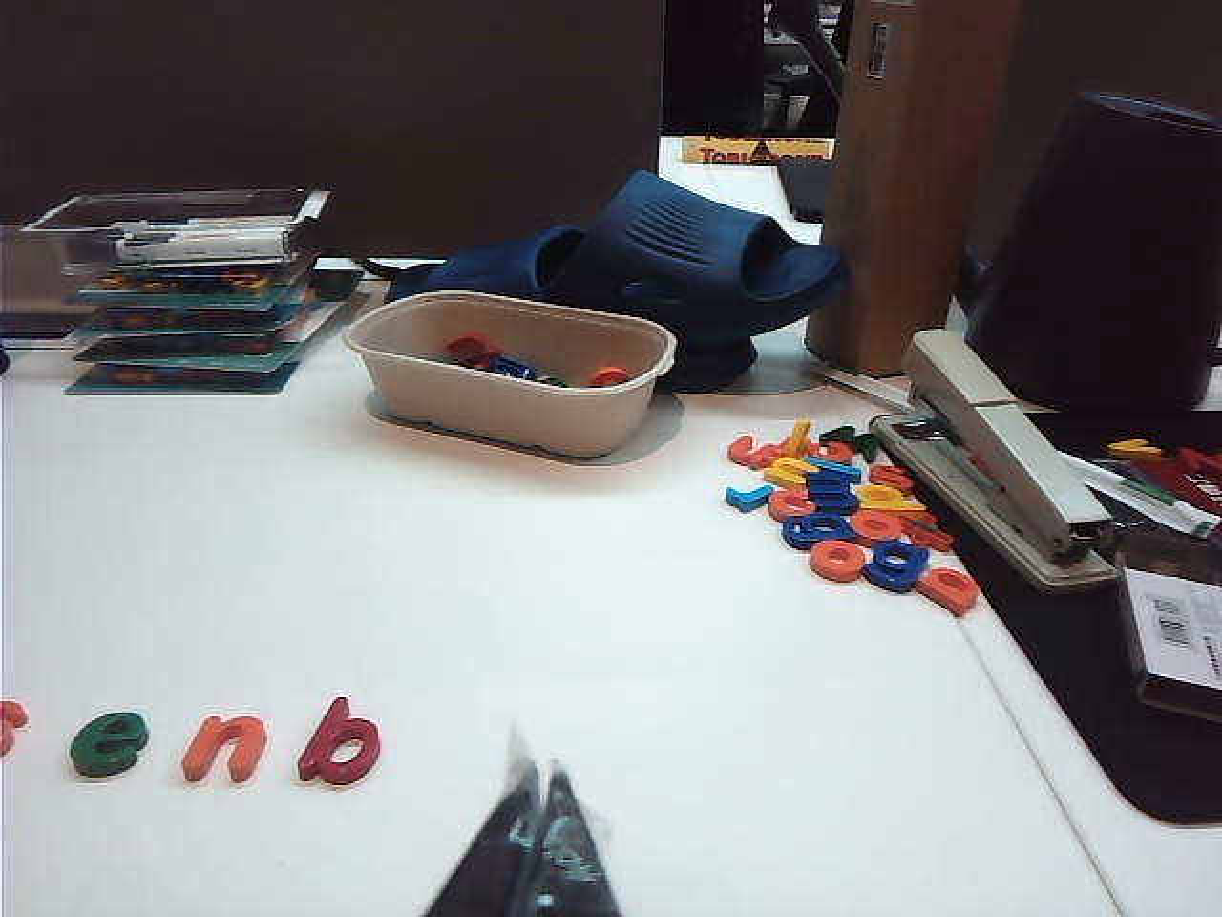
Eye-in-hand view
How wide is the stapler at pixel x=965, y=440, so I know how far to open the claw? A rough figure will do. 2 inches
